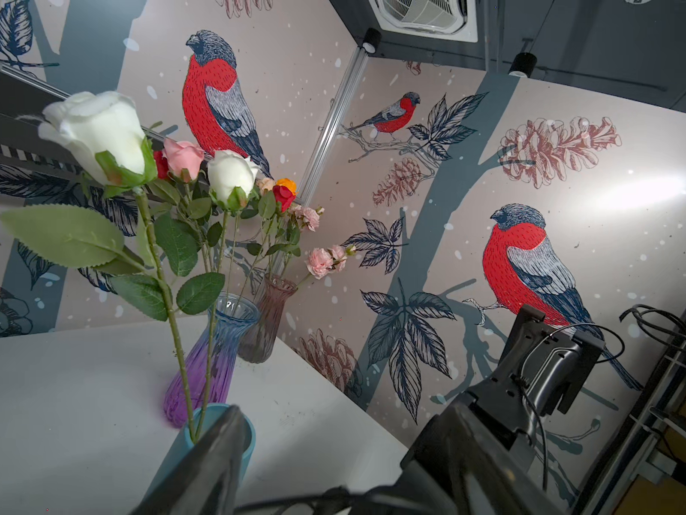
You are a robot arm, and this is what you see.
Which is nearer the gripper, the white rose at (92, 124) or the close pink rose at (183, 154)?
[A] the white rose [B] the close pink rose
Answer: [A] the white rose
Compute the distance along the gripper's forward axis from the finger tips to the stem at (166, 299).
[A] 0.602 metres [B] 0.136 metres [C] 0.366 metres [D] 0.223 metres
Answer: [B] 0.136 metres
To get my fingers lined up with the stem at (166, 299), which way and how far do I move sideways?
[A] 0.142 metres right [B] 0.142 metres left
Answer: [B] 0.142 metres left
